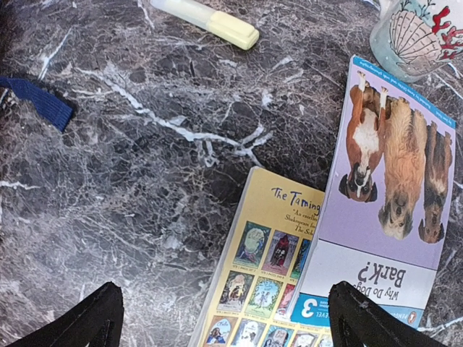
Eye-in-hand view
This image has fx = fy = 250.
If a reach ended at the mug at (417, 36) instead of the yellow book at (268, 245), which way must the arm go to fix it, left or right?
Answer: left
To reach the mug at (417, 36) starting at the yellow book at (268, 245), which would be the wrong way to move in the image, left or right?
Answer: left
Suppose the photo is turned upside down. Does the yellow marker at (219, 23) end up nearer the bottom than the yellow book at (268, 245)?
Answer: yes
